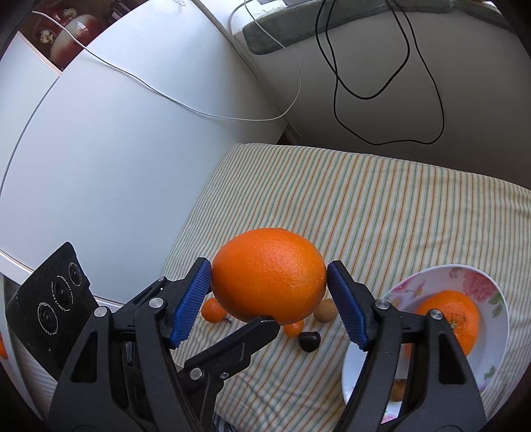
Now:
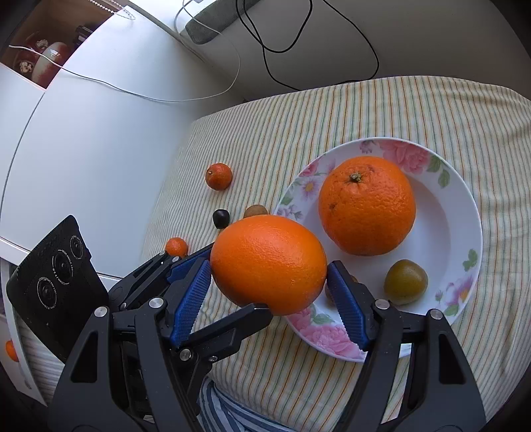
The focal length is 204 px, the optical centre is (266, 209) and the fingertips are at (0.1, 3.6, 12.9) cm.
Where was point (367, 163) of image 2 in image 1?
[462, 311]
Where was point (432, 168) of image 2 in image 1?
[492, 301]
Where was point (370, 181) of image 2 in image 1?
[460, 333]
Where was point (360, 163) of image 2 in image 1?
[457, 312]
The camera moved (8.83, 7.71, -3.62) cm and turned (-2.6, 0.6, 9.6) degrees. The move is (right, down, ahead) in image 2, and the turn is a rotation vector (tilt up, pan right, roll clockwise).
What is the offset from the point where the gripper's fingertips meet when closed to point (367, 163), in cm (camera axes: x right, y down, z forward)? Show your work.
Same point in image 1: (462, 311)
Lens distortion: too large to triangulate
Depth by eye: about 12.1 cm
Right of the camera: about 6.7 cm
Down from the camera: about -3.0 cm
Offset = (right, down, depth) - fingertips = (6.7, -3.0, 12.1) - (0.1, 3.6, 12.9) = (6.6, -6.6, -0.8) cm
If I closed now, would that point be between the fingertips? no
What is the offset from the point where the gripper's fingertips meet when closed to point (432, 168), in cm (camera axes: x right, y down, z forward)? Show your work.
Same point in image 1: (492, 301)
Lens distortion: too large to triangulate
Depth by eye: about 11.8 cm
Right of the camera: about 13.0 cm
Down from the camera: about -3.2 cm
Offset = (right, down, depth) - fingertips = (13.0, -3.2, 11.8) - (0.1, 3.6, 12.9) = (12.9, -6.8, -1.1) cm
If I closed now, would that point be between the fingertips? no
